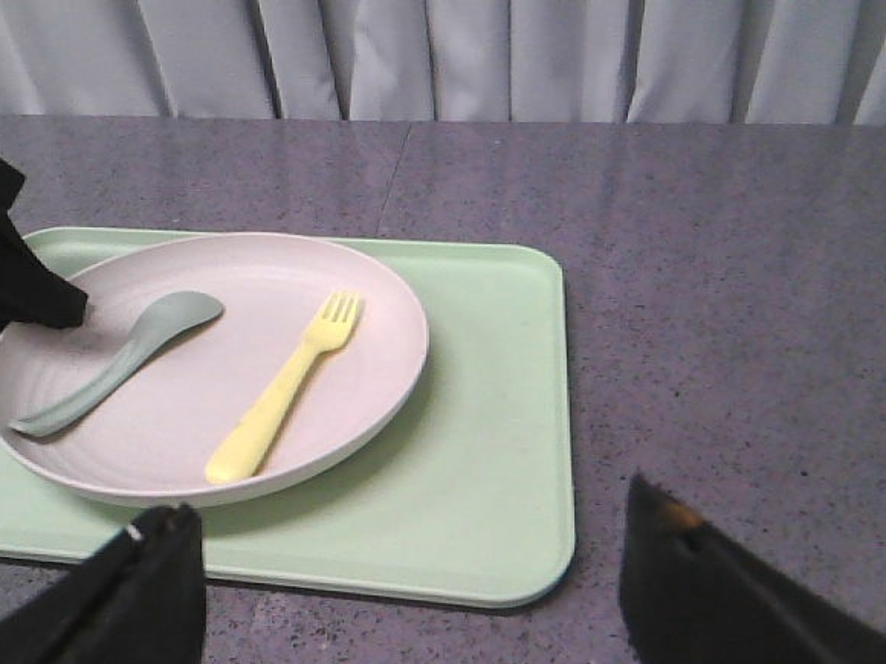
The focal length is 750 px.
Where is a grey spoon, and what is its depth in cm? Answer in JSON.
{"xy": [122, 359], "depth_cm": 42.5}
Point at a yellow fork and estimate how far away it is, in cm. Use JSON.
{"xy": [286, 390], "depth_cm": 39.4}
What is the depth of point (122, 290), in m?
0.459
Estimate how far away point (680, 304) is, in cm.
45.3
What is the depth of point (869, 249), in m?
0.489
